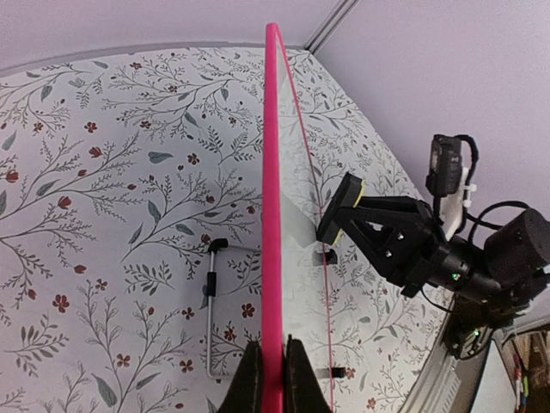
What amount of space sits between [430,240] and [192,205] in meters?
0.259

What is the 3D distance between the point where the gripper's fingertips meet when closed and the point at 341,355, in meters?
0.300

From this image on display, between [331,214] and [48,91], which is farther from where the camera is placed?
[48,91]

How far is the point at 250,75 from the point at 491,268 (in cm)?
49.9

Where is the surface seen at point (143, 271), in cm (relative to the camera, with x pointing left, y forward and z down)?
(13.1, 27.2, 6.9)

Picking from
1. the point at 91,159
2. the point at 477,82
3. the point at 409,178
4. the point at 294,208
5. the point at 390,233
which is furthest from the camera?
the point at 409,178

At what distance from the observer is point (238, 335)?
290 mm

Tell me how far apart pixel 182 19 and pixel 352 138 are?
41.7 centimetres

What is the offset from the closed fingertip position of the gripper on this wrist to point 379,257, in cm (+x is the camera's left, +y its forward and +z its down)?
(-10.0, 16.6, 0.0)

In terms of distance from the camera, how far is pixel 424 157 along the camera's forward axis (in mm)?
665

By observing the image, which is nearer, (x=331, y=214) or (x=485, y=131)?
(x=331, y=214)

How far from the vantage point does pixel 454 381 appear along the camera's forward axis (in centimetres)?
42.1

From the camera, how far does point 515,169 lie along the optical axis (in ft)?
1.675

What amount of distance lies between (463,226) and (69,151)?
0.423 meters

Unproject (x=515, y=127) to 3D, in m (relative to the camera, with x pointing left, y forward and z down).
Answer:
(-0.540, 0.483, -0.167)

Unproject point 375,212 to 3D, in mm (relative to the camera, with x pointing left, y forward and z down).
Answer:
(-92, 253, 9)

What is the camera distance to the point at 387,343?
0.386 m

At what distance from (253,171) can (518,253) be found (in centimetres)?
34.0

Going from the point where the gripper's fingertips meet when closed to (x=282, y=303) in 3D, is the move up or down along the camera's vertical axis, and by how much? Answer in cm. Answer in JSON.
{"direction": "up", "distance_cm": 1.9}

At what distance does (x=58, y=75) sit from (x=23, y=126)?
10.3cm

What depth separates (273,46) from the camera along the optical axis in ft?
0.507

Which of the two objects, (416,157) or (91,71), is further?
(416,157)

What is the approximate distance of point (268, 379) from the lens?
0.077 meters

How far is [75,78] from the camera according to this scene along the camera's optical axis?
1.061 feet

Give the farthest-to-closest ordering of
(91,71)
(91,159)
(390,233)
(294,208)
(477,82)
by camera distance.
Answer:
1. (477,82)
2. (91,71)
3. (91,159)
4. (390,233)
5. (294,208)

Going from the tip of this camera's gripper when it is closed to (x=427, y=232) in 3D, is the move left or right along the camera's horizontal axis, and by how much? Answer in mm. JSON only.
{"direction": "right", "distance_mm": 136}

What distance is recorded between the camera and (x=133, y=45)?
42.5cm
